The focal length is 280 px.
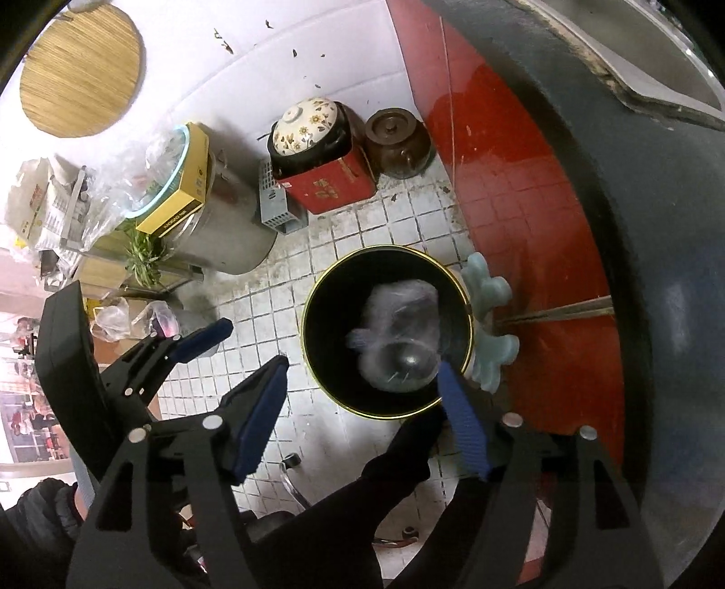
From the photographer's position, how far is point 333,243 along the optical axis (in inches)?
38.63

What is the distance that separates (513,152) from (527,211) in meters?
0.070

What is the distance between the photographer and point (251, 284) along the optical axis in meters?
1.068

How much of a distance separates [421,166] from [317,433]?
3.287ft

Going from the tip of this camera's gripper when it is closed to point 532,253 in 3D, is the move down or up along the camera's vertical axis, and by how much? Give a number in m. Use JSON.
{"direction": "up", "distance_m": 0.089}

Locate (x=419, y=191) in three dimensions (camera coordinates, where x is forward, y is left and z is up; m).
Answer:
(0.911, -0.191, 0.369)

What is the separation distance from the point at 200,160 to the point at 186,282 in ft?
2.496

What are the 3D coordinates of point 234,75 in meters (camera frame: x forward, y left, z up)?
(0.545, 0.380, 0.645)

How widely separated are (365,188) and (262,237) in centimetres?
42.4

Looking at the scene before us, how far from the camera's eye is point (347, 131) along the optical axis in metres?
0.697

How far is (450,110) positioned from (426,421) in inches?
31.21

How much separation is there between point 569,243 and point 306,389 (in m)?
0.925

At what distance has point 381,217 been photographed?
37.09 inches

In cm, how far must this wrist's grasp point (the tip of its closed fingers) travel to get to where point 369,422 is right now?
82.8

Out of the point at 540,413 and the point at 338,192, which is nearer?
the point at 540,413

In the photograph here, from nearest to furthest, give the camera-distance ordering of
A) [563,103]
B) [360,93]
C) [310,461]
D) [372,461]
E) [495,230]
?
[563,103] < [495,230] < [372,461] < [360,93] < [310,461]

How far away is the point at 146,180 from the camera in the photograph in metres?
0.538

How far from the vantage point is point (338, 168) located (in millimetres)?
750

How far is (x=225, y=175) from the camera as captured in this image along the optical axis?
2.501ft

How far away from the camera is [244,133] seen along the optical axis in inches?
31.46

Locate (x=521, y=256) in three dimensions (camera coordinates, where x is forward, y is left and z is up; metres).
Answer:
(0.334, -0.215, 0.056)

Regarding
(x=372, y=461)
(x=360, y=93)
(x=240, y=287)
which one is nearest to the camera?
(x=372, y=461)

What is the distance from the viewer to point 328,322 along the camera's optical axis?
1.558ft

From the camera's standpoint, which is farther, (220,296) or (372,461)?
(220,296)

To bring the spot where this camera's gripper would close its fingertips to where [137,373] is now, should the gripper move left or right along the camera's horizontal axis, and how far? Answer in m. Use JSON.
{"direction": "left", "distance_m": 0.168}

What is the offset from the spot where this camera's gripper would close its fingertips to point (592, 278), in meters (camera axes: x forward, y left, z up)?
(0.030, -0.174, 0.051)
